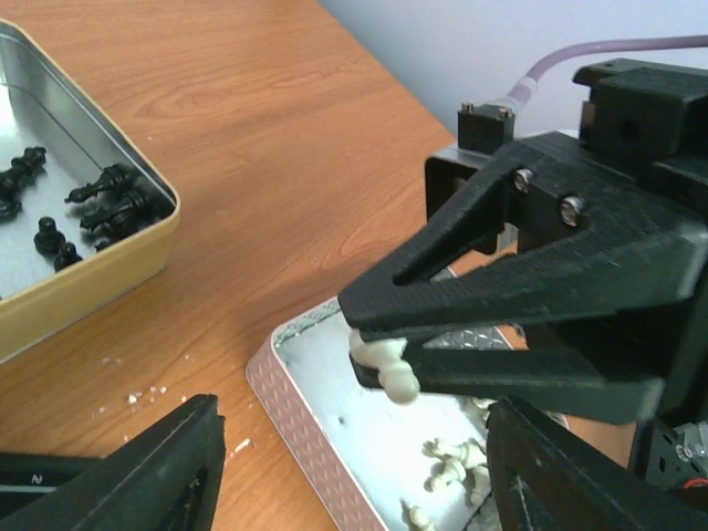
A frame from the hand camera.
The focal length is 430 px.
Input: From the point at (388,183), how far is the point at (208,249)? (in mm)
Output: 213
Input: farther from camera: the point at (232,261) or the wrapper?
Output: no wrapper in view
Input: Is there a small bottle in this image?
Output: nope
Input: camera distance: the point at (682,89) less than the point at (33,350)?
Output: yep
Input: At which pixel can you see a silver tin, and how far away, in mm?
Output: (290,386), 238 millimetres
